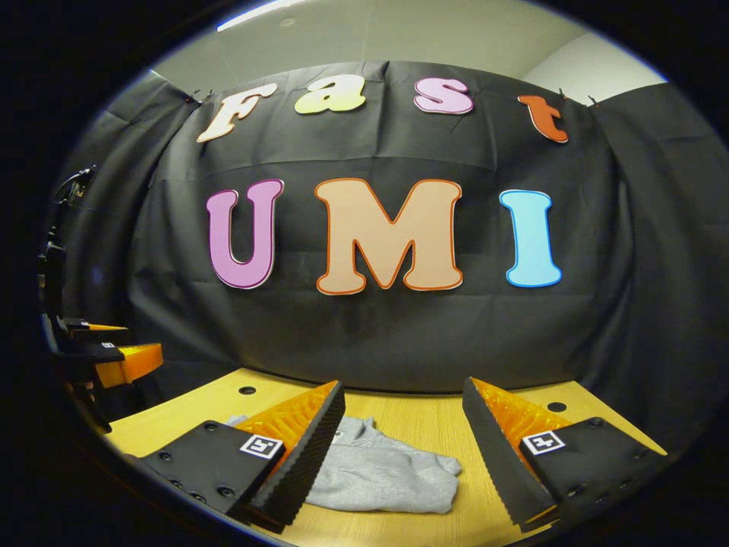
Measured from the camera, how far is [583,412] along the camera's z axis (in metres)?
0.318

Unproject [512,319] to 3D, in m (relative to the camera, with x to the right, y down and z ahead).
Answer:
(0.361, 0.129, 0.511)

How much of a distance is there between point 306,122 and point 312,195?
27.7 cm

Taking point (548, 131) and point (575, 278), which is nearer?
point (575, 278)

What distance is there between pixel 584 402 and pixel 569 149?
967 millimetres

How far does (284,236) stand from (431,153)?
47.0 centimetres

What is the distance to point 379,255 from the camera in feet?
1.894

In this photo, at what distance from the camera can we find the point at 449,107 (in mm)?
602

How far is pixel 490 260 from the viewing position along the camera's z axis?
545mm

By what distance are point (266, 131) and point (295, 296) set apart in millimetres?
551

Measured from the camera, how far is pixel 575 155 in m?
0.532

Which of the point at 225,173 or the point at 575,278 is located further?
the point at 225,173

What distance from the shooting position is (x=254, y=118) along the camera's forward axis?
0.557 m

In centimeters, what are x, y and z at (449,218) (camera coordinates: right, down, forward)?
(20.9, -15.8, 56.9)

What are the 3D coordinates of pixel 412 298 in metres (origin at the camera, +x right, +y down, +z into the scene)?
(0.114, 0.069, 0.569)

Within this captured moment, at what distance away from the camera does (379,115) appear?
60.0cm

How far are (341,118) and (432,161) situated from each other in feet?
1.036

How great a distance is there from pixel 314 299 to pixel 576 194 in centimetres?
88.2

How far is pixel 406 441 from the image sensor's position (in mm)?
395

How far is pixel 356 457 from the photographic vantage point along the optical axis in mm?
331
